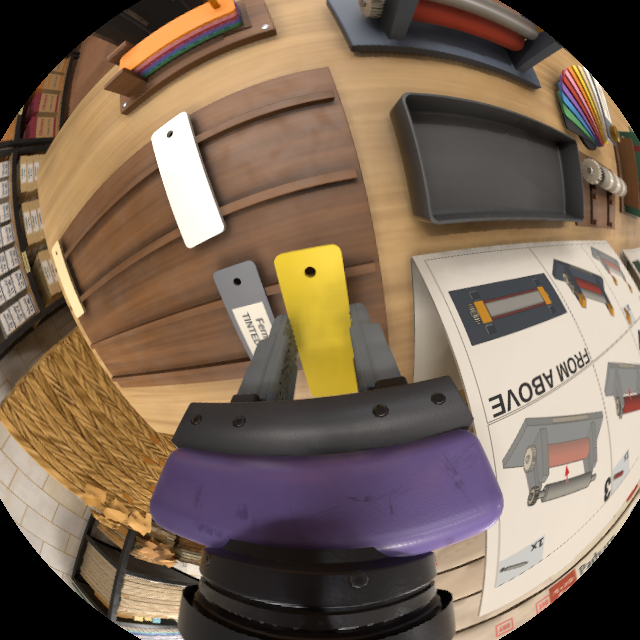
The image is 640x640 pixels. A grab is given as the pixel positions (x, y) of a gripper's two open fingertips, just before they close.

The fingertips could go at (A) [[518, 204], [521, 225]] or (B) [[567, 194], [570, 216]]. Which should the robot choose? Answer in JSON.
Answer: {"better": "A", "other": "finger_hits_object"}

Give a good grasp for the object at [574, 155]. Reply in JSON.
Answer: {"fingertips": [[516, 202], [518, 228]]}

